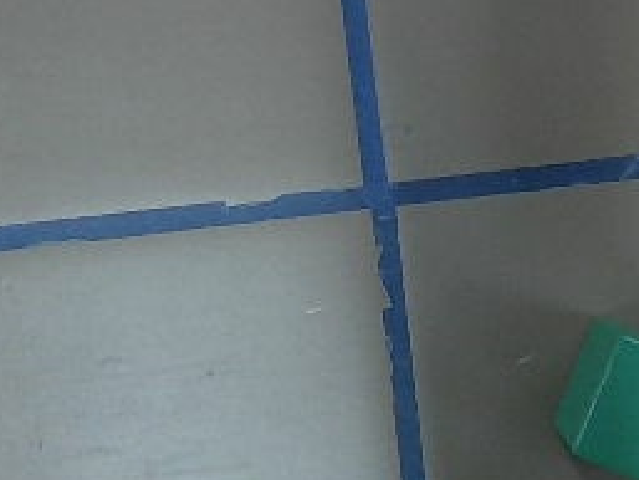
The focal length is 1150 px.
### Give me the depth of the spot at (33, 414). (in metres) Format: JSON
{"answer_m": 0.481}

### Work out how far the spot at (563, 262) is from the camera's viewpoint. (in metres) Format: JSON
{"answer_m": 0.468}

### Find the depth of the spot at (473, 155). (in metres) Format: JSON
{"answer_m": 0.466}

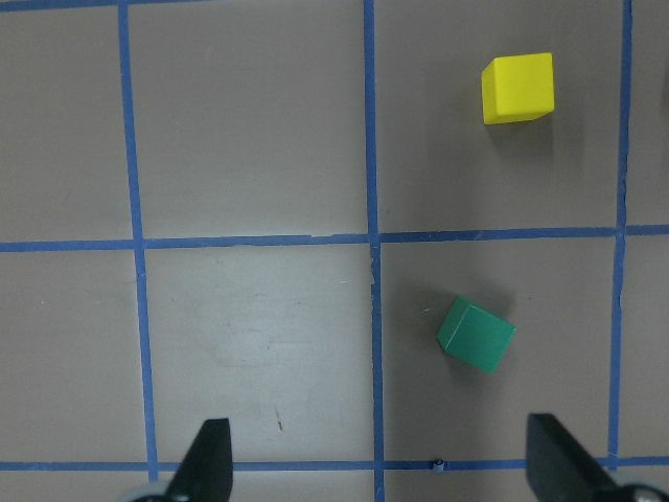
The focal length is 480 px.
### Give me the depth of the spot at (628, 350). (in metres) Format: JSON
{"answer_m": 0.485}

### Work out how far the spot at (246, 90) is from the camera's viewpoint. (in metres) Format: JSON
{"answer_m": 0.472}

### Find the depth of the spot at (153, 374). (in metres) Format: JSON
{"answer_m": 0.504}

